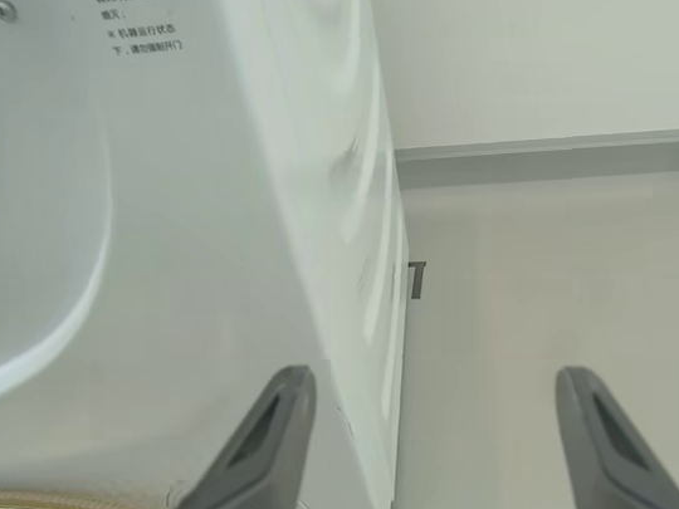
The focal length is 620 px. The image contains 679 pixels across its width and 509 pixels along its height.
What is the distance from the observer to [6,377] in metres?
0.39

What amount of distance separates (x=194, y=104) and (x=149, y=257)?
0.09 m

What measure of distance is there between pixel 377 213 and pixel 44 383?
301 mm

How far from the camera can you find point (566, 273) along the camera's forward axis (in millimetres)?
751

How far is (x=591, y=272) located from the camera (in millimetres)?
742

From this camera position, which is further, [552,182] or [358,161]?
[552,182]

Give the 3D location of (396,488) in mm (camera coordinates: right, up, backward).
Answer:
(51, -212, -543)

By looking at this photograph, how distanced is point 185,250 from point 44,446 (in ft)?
0.68

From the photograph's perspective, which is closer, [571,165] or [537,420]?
[537,420]

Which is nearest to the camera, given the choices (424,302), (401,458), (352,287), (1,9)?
(1,9)

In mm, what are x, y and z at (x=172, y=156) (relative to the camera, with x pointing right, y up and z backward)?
(-71, 42, -285)

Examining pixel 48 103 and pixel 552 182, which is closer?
pixel 48 103

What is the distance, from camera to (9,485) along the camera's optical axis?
0.46 metres

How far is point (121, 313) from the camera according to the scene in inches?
13.51

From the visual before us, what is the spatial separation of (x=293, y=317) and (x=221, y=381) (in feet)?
0.23

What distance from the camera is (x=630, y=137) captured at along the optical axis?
86.9cm

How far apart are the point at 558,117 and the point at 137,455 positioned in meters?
0.71

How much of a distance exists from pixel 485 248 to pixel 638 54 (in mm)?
317

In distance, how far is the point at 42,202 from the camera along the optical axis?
0.33 metres

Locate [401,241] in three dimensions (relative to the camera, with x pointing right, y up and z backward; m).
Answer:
(0.073, 0.014, -0.729)

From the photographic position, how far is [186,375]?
36.9cm

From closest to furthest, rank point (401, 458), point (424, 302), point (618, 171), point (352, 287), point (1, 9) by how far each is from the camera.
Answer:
1. point (1, 9)
2. point (352, 287)
3. point (401, 458)
4. point (424, 302)
5. point (618, 171)

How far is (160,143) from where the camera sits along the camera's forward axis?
0.28 metres
